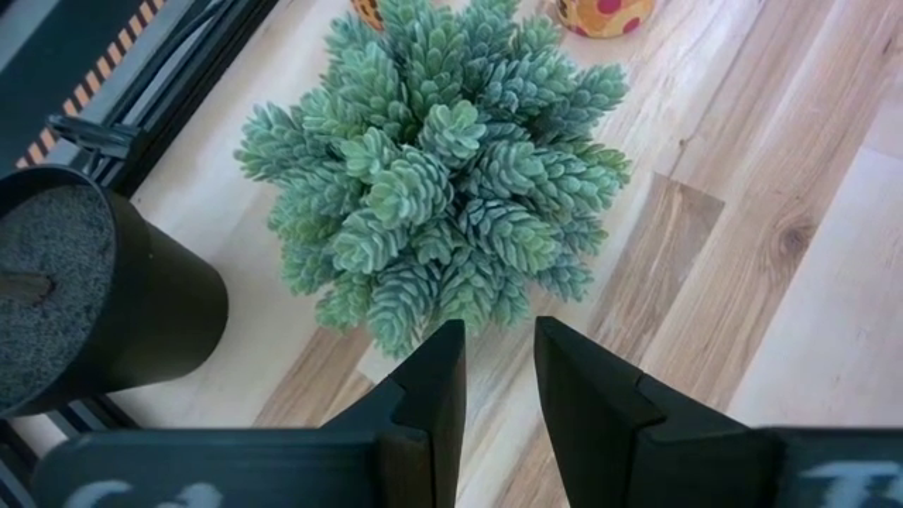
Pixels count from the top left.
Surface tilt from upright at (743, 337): 90 degrees
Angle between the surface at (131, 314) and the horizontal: 82 degrees
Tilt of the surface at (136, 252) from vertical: 7 degrees
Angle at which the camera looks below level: 69 degrees
